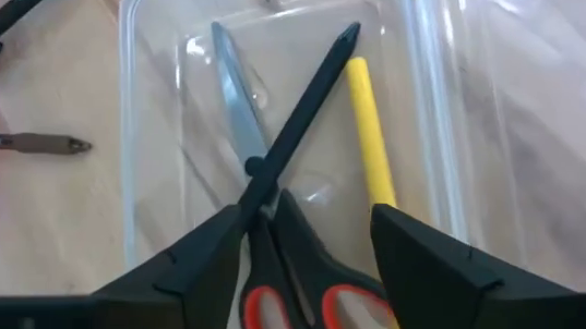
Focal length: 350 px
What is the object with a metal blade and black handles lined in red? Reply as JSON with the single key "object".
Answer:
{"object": "scissors"}
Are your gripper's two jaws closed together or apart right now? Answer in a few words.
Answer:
apart, with a gap between
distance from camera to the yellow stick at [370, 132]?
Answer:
approximately 15.5 centimeters
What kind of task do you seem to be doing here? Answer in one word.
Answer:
Pick-and-place
